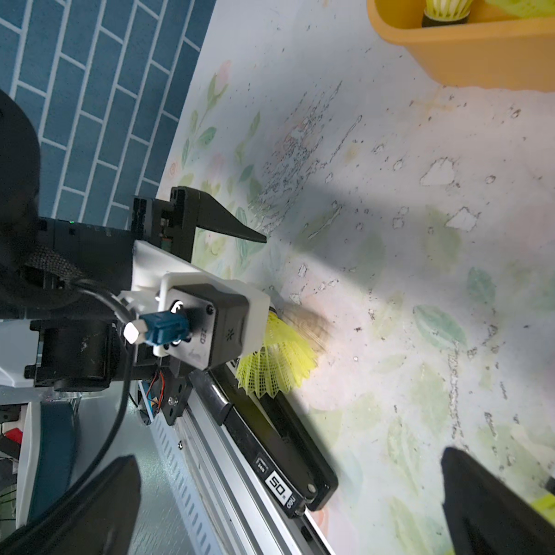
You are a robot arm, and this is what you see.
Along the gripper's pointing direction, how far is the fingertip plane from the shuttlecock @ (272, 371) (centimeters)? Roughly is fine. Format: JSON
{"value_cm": 15}
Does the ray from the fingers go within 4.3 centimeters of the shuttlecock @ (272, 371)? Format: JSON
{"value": false}
